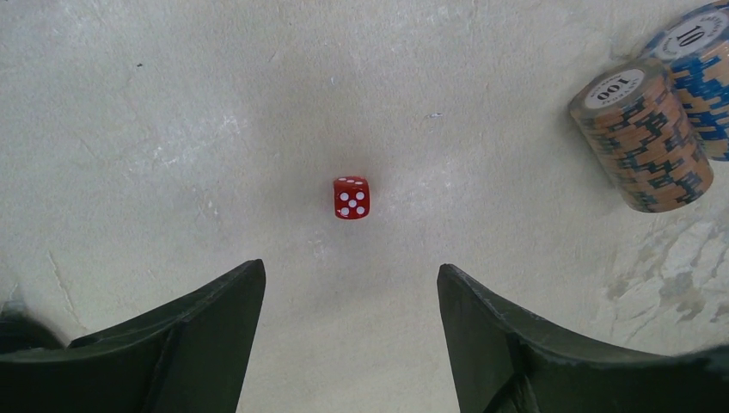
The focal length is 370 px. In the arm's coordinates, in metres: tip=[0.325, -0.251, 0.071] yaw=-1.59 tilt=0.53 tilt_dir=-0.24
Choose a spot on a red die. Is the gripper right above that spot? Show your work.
Red die: at (350, 185)
Going straight down, the gripper lands at: (342, 219)
Offset right in the image ≈ 0.004 m
Offset up in the image ≈ 0.023 m
Image right, in the arm's axes = (cos(yaw), sin(yaw)) = (cos(-1.59), sin(-1.59)) = (-0.019, -1.000)
Image up, in the arm's axes = (-sin(yaw), cos(yaw)) = (1.000, -0.019)
Move = offset right × image right + offset up × image up = 0.004 × (-0.019, -1.000) + 0.023 × (1.000, -0.019) = (0.023, -0.004) m
New position = tip + move = (0.325, -0.251) + (0.023, -0.004) = (0.348, -0.255) m
Length of the move = √(0.023² + (-0.004)²) = 0.023 m
Lined up (within 0.02 m)? 0.023 ≥ 0.02, so no
